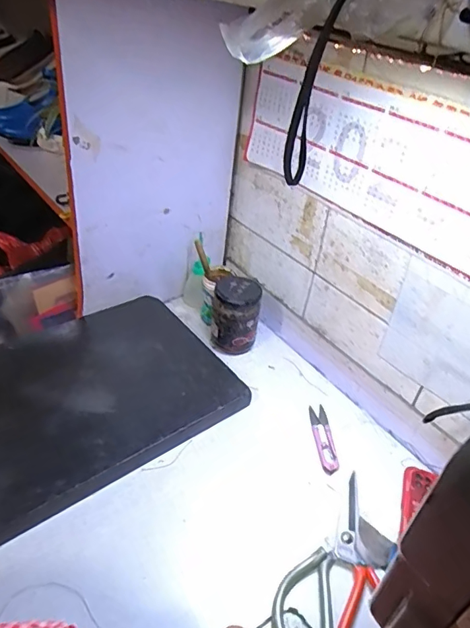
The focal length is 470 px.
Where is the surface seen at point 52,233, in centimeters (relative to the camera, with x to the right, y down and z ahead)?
(-33.8, -14.8, 87.9)

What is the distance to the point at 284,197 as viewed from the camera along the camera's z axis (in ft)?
2.221

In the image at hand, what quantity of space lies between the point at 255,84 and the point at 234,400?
0.405 meters

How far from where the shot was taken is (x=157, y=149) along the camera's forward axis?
62.6 cm

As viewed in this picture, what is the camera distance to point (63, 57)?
46.6 cm

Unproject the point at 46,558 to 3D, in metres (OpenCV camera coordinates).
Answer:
(-0.178, 0.230, 0.448)

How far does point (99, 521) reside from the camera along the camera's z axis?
1.572 ft

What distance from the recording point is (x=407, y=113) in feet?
1.591

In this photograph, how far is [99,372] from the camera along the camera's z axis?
0.597 m

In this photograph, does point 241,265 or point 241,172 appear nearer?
point 241,172

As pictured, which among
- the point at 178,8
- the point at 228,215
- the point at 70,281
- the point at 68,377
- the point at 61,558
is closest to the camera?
the point at 61,558

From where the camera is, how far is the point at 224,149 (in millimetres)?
676

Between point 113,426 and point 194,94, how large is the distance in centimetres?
42.3

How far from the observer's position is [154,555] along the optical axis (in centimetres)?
45.2

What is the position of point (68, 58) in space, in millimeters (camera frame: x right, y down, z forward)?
(-164, -252, 469)

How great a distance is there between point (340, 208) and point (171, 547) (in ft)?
1.377

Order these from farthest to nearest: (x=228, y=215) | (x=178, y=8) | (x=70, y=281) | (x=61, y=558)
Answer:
(x=228, y=215)
(x=70, y=281)
(x=178, y=8)
(x=61, y=558)

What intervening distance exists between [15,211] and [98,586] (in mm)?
861

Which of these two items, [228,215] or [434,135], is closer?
[434,135]

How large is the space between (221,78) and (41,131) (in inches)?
13.25

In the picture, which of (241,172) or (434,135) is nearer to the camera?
(434,135)

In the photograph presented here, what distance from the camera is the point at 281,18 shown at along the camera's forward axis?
0.878 ft

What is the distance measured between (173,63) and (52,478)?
0.481 m
